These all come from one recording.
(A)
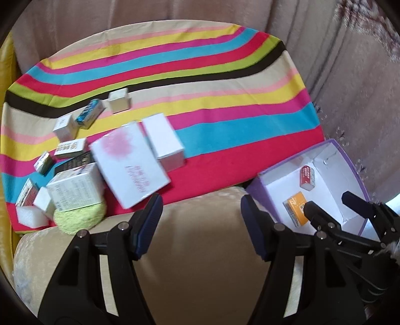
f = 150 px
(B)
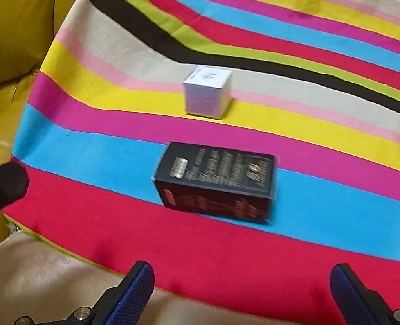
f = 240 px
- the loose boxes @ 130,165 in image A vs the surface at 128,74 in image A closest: The loose boxes @ 130,165 in image A
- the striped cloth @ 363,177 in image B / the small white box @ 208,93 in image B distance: 171mm
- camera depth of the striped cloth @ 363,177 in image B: 191mm
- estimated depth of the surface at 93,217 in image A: 126mm
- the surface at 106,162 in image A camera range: 148mm
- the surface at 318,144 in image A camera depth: 280mm
